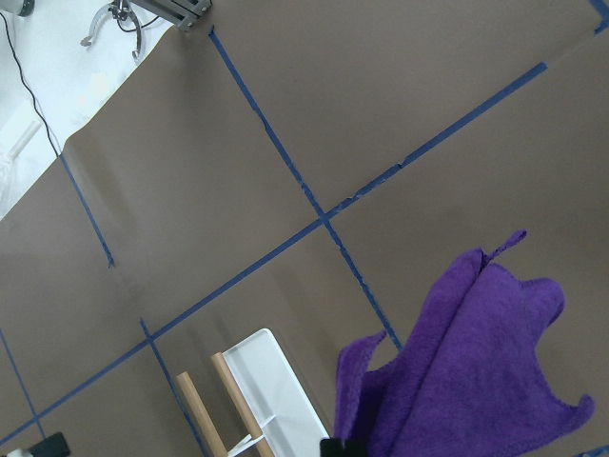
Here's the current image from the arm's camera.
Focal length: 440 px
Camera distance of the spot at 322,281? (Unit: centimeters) About 62.8 cm from the camera.
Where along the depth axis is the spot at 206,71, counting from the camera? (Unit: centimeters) Estimated at 69.3 cm.
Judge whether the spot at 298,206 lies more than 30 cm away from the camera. Yes
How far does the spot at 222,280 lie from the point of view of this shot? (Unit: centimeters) The depth is 70.5 cm.
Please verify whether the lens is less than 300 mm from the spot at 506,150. No
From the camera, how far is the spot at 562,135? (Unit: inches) Depth: 19.2 in.
